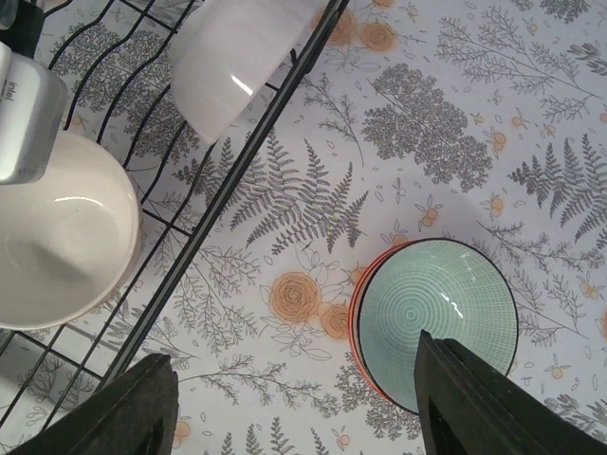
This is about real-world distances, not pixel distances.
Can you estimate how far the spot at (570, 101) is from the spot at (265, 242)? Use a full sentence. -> From the spot at (265, 242) to the spot at (570, 101) it is 31.0 cm.
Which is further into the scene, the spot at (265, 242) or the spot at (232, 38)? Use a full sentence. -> In this photo, of the spot at (265, 242) and the spot at (232, 38), the more distant one is the spot at (265, 242).
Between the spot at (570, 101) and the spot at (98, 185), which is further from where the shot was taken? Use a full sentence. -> Comparing the spot at (98, 185) with the spot at (570, 101), the object at greater depth is the spot at (570, 101).
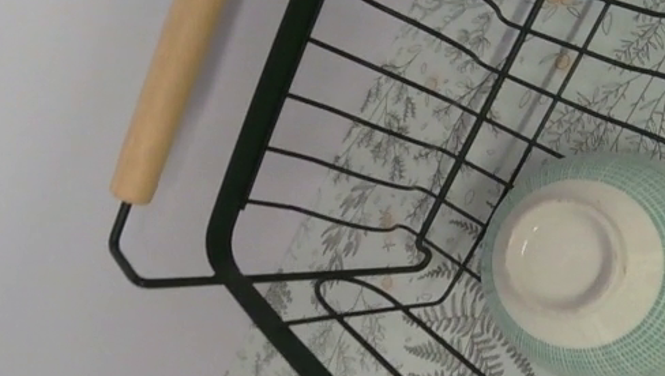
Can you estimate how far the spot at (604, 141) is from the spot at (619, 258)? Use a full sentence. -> From the spot at (619, 258) to the spot at (604, 141) it is 10.9 cm.
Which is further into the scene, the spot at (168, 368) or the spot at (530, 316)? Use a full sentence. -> In this photo, of the spot at (168, 368) and the spot at (530, 316), the more distant one is the spot at (168, 368).
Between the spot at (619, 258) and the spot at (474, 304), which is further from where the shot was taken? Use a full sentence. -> Comparing the spot at (474, 304) with the spot at (619, 258), the object at greater depth is the spot at (474, 304).
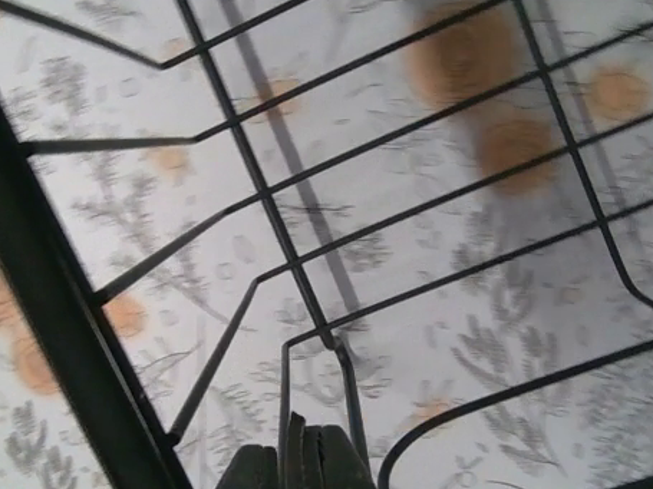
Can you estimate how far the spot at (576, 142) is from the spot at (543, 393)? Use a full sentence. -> From the spot at (543, 393) to the spot at (576, 142) it is 9.6 cm.
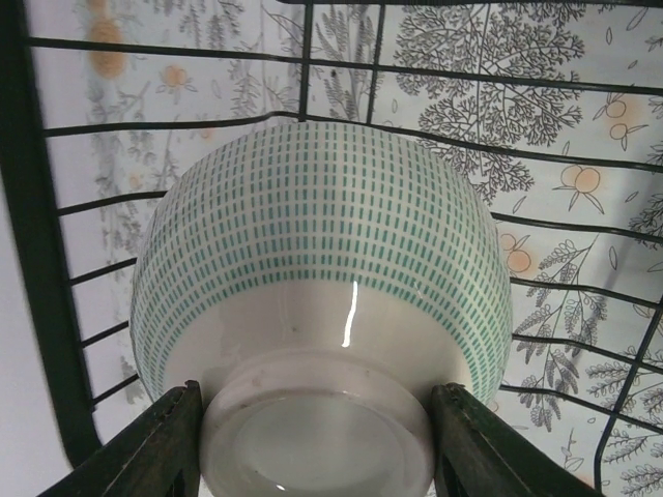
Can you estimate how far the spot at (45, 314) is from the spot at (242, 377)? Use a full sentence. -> From the spot at (242, 377) to the spot at (45, 314) it is 10.7 cm.
